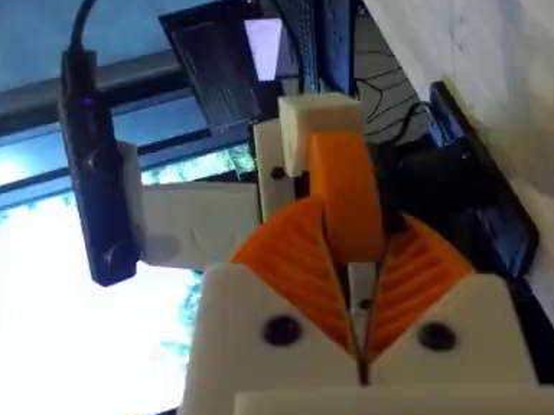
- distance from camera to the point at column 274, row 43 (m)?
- 2.08 m
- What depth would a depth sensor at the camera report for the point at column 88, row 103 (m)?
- 0.34 m
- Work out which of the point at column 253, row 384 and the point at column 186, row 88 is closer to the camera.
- the point at column 253, row 384
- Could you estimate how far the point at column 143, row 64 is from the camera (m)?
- 3.52 m
